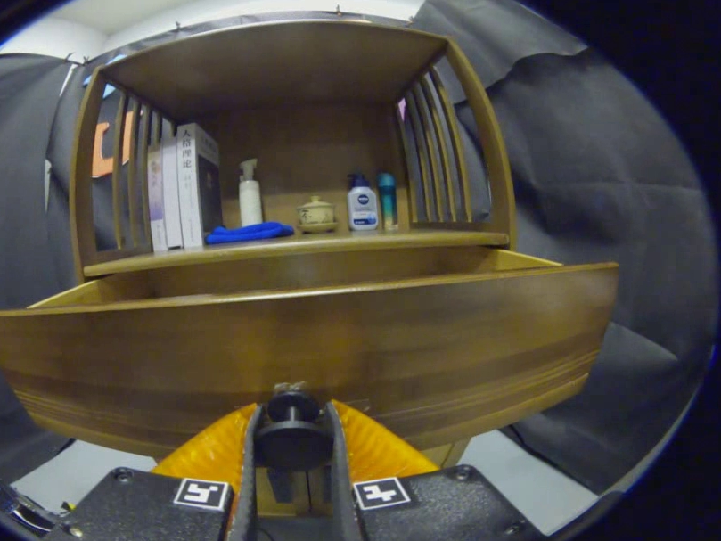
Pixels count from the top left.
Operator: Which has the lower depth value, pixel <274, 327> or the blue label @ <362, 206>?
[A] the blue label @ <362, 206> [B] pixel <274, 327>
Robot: [B] pixel <274, 327>
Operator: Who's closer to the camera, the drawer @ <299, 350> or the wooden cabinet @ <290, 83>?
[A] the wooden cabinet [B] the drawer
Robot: [B] the drawer
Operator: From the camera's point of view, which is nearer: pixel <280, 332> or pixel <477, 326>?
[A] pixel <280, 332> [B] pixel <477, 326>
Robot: [A] pixel <280, 332>
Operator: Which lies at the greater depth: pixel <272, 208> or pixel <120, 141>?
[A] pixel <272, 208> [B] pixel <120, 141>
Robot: [A] pixel <272, 208>
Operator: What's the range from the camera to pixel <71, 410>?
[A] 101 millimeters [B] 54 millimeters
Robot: [A] 101 millimeters
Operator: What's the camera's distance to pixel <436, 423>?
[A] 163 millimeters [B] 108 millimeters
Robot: [A] 163 millimeters
